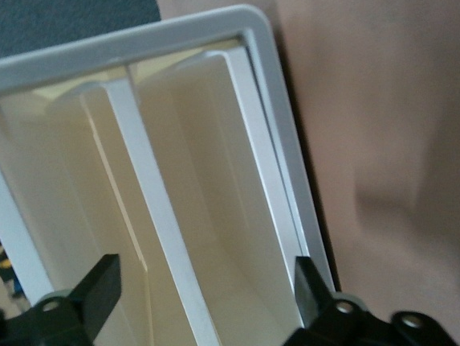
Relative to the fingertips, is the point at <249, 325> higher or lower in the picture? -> lower
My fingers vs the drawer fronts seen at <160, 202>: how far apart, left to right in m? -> 0.025 m to the left
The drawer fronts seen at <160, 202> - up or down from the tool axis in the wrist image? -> up
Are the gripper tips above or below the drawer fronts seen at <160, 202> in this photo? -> below
